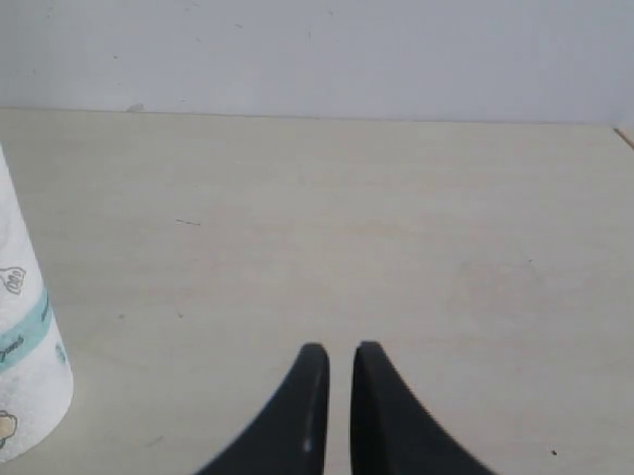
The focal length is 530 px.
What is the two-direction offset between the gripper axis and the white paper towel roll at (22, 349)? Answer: Left by 15.6cm, down by 7.0cm.
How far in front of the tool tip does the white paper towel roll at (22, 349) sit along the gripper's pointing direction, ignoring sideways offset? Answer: Approximately 12.9cm.
